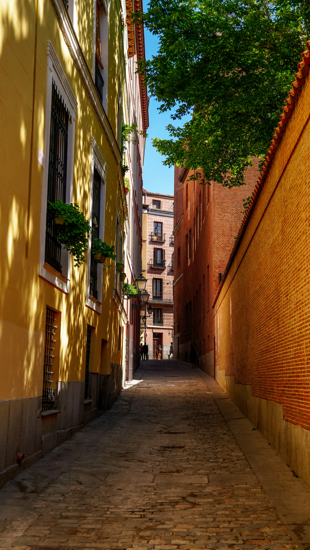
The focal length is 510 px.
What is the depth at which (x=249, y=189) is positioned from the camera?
2603cm

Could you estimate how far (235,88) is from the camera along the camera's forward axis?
520 inches

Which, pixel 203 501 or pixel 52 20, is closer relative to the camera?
pixel 203 501

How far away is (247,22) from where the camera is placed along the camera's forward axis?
12242 millimetres

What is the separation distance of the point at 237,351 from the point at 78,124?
7710 mm

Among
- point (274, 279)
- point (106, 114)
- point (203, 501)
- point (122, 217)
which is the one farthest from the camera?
point (122, 217)

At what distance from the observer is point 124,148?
55.9ft

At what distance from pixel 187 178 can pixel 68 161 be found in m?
30.8

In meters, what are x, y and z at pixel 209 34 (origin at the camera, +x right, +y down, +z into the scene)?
(1.41, -6.25, 13.36)

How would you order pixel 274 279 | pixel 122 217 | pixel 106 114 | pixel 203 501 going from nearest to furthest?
pixel 203 501
pixel 274 279
pixel 106 114
pixel 122 217

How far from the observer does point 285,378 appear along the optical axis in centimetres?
730

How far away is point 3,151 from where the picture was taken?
5.43 m

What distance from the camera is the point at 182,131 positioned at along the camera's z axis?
52.4 ft

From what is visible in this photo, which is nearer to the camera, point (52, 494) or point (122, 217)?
point (52, 494)

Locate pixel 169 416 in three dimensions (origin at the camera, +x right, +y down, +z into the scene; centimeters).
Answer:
(35, 330, 1195)

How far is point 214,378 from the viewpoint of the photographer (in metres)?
23.3

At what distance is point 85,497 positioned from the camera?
18.0ft

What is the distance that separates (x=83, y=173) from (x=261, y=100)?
559 centimetres

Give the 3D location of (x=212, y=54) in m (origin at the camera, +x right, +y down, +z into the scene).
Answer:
(1.45, -5.58, 12.98)

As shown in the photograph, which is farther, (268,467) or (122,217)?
(122,217)

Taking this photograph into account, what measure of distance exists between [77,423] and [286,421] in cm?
387

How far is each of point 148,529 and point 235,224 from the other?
21.3 meters

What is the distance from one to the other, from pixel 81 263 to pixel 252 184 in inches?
742
